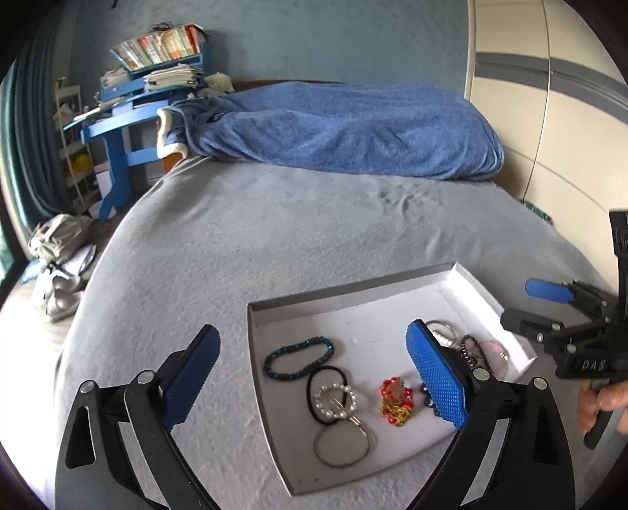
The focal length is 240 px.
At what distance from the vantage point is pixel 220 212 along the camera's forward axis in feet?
1.534

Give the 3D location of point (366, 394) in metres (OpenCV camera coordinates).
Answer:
(0.050, 0.128, 0.199)

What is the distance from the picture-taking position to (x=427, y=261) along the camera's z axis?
379 mm

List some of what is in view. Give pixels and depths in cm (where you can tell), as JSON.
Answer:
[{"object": "dark blue beaded bracelet", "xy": [299, 359]}, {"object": "thin metal hoop", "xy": [342, 445]}, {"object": "blue blanket", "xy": [345, 130], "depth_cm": 75.3}, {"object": "pearl ring", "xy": [334, 399]}, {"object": "shallow white tray", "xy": [274, 306], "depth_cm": 25.3}]

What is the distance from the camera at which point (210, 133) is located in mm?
693

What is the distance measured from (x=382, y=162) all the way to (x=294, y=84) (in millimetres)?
562

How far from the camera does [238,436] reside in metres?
0.159

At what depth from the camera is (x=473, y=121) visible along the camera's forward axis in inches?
28.71

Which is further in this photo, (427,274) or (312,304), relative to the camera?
(427,274)

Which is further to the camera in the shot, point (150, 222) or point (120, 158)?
point (120, 158)

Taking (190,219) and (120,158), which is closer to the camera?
(190,219)

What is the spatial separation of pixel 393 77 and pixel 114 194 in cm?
206.1

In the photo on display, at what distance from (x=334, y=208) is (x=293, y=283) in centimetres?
23.5

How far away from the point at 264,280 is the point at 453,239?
1.257 ft

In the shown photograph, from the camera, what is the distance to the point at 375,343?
24.7cm

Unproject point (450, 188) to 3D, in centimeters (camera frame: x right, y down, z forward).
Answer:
(47.3, -24.4, 72.0)

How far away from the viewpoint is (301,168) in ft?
2.548

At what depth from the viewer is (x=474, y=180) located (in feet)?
2.695
